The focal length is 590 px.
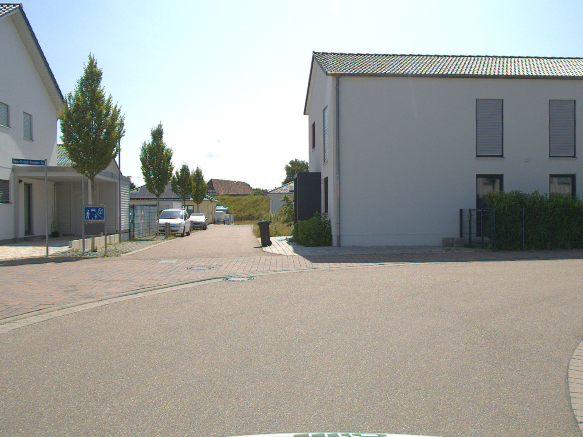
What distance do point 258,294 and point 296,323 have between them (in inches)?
111

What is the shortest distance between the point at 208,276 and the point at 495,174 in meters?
13.1

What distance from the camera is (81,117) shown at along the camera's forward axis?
65.2ft

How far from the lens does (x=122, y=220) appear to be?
30.4 metres

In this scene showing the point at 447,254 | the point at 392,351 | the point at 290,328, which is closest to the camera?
the point at 392,351

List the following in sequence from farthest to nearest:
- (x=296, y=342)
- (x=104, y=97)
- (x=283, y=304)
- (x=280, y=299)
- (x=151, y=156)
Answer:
(x=151, y=156) > (x=104, y=97) > (x=280, y=299) > (x=283, y=304) > (x=296, y=342)

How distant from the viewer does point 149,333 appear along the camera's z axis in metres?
7.40

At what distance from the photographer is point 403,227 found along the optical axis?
21.5 metres

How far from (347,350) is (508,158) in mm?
17352

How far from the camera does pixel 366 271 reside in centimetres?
1435

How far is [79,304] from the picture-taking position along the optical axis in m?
9.53

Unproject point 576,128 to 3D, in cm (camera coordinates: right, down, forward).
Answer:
(1082, -325, 2200)

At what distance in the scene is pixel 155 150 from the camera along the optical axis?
34.8 meters

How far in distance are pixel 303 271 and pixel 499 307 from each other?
582 centimetres

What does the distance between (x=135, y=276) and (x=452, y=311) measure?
7.34m

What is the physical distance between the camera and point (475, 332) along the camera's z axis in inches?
302

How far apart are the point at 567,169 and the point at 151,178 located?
2283 cm

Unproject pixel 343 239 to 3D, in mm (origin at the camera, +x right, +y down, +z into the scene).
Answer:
(1913, 710, 21422)

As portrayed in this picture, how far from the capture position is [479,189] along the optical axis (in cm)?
2191

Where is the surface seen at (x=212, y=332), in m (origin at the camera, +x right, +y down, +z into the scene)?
(-0.99, 1.37, 7.47)

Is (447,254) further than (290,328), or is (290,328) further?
(447,254)

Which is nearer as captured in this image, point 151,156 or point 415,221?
point 415,221

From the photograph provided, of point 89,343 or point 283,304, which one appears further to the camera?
point 283,304
